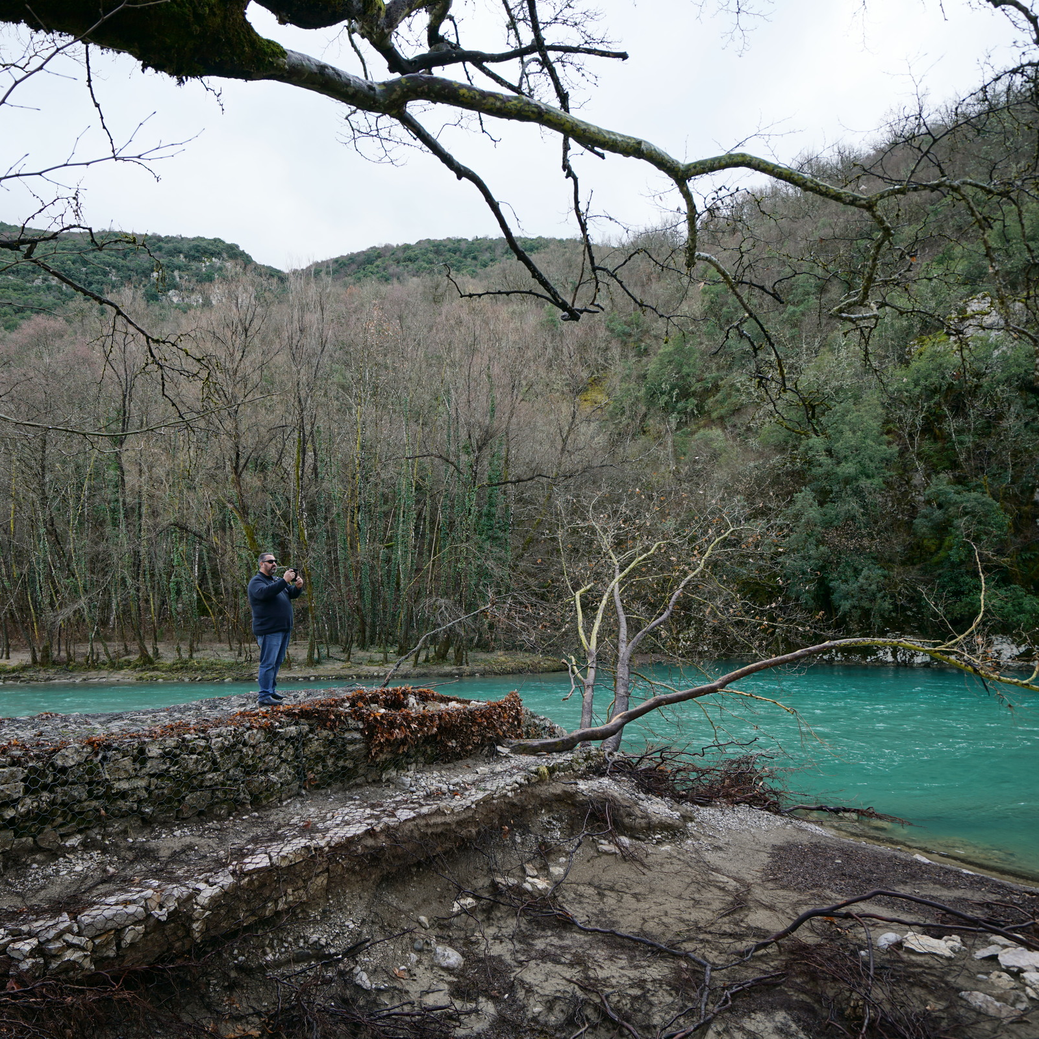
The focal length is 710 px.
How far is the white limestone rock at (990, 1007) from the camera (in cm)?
410.5
